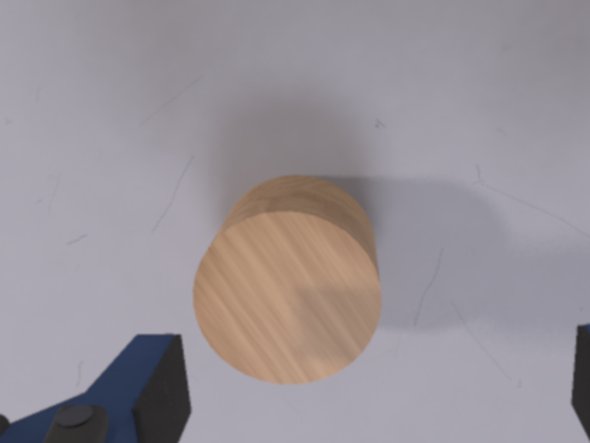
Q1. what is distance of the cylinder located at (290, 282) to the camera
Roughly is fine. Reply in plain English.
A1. The cylinder located at (290, 282) sits 140 mm from the camera.

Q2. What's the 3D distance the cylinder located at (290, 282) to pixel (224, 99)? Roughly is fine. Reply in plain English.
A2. Measured in 3D, the distance from the cylinder located at (290, 282) to pixel (224, 99) is 50 mm.

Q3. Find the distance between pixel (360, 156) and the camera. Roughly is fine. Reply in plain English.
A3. The distance between the lens and pixel (360, 156) is 162 mm.

